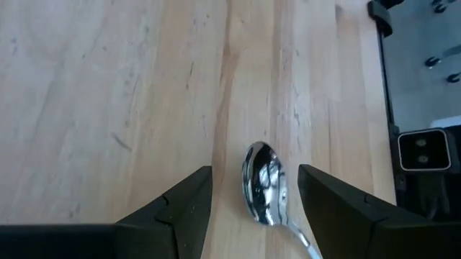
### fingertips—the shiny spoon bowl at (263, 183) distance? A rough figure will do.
4 cm

